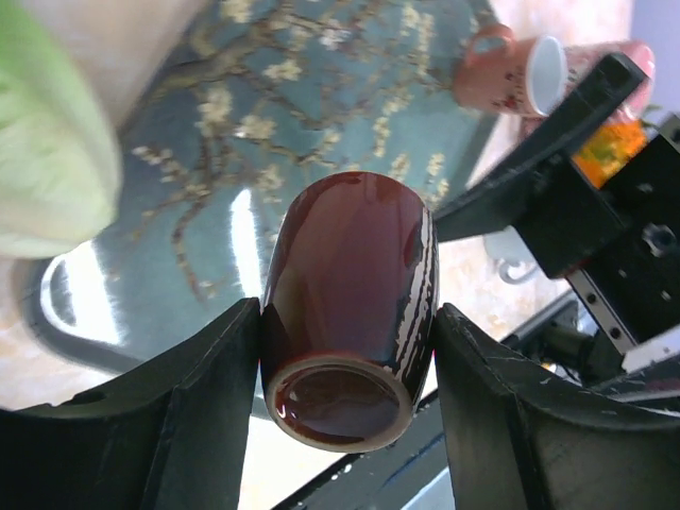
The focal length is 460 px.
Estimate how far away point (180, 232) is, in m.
0.31
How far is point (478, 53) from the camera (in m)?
0.43
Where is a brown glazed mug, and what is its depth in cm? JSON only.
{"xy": [351, 291], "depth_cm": 12.9}
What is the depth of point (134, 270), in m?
0.30
